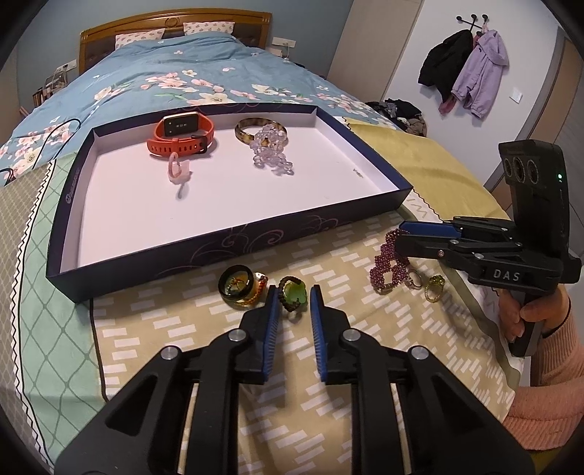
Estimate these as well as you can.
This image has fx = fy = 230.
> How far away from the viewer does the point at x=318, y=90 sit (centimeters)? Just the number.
84.6
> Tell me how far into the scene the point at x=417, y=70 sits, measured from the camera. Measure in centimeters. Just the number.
126.5
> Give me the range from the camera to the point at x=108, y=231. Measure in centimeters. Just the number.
12.1
